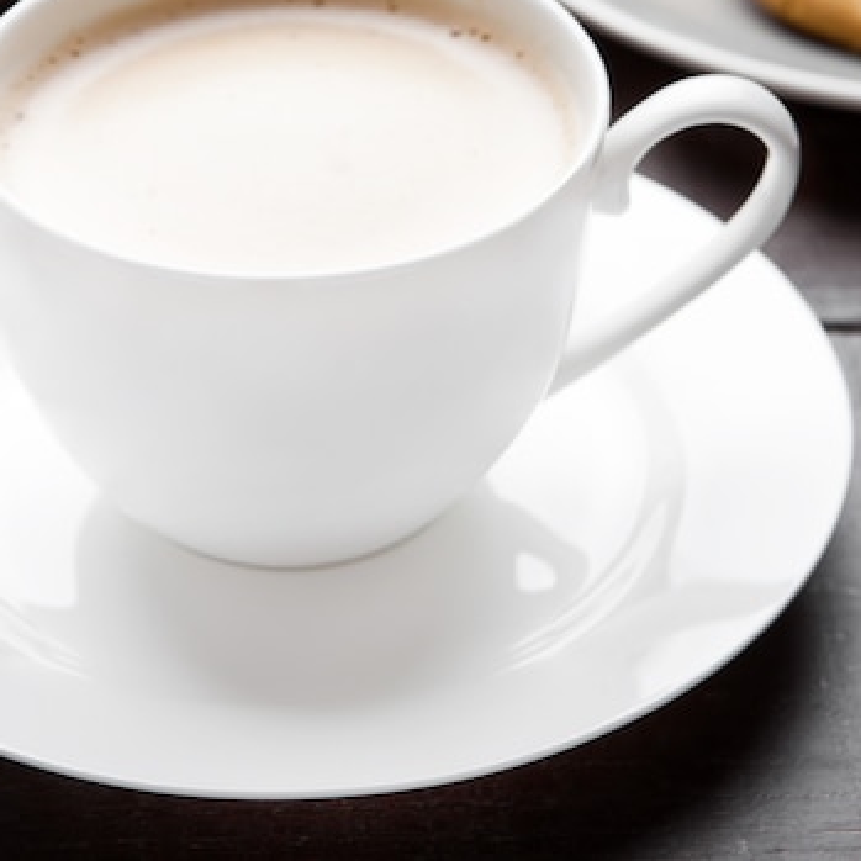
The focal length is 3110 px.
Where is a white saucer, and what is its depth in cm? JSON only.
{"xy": [280, 655], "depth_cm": 39.4}
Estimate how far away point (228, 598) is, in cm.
40.5
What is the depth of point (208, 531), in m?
0.403
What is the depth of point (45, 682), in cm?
38.7
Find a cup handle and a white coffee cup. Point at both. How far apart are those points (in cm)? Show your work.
Cup handle: at (731, 233), depth ≈ 40.9 cm
White coffee cup: at (334, 341), depth ≈ 37.5 cm
Gap across the image ≈ 5.5 cm
Depth gap = 40.9 − 37.5 = 3.4 cm
Distance = √(gap across the image² + depth gap²) = √(5.5² + 3.4²) = 6.5 cm
